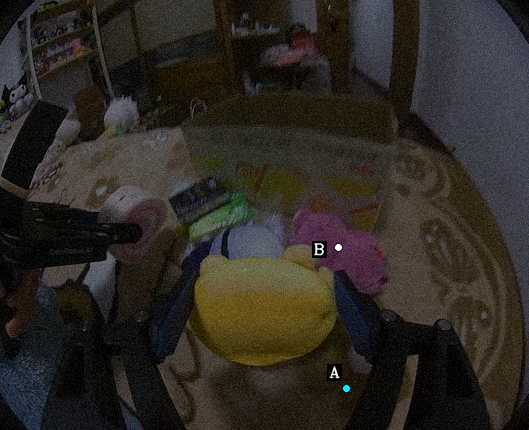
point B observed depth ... 18 cm
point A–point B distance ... 13 cm
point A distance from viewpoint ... 12 cm
